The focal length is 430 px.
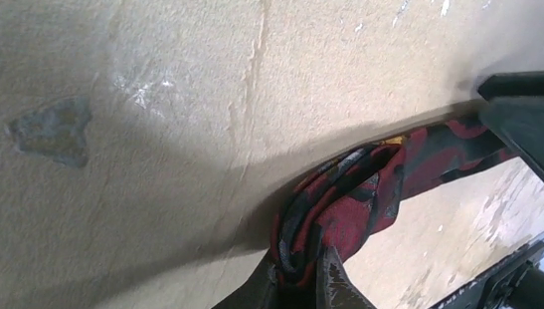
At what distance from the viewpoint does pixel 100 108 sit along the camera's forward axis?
0.345ft

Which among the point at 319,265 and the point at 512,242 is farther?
the point at 512,242

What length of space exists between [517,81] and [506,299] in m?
0.41

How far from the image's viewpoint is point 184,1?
107 mm

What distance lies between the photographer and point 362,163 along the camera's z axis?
17.1 centimetres

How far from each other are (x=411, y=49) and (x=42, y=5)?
130mm

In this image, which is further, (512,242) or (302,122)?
(512,242)

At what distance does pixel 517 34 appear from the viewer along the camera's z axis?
229 mm

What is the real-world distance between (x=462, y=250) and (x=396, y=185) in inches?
8.22

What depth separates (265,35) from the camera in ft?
0.41

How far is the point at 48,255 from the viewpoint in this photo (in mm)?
113

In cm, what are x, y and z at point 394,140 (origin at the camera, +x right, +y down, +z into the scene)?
(5.4, -0.6, 18.5)

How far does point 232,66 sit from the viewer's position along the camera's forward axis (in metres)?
0.12

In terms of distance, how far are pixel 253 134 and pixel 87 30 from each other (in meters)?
0.06

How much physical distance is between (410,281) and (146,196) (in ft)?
0.75

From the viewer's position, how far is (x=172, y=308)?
14.9 centimetres

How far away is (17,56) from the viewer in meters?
0.09

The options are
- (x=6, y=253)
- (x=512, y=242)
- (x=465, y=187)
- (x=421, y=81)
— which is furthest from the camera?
(x=512, y=242)

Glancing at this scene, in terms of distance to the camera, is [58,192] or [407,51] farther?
[407,51]

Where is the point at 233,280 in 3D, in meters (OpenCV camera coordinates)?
(-0.014, 0.048, 0.163)

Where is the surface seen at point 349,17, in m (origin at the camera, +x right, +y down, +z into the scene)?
(0.026, -0.045, 0.142)

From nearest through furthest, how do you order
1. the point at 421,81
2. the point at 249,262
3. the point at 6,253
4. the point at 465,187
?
the point at 6,253 → the point at 249,262 → the point at 421,81 → the point at 465,187
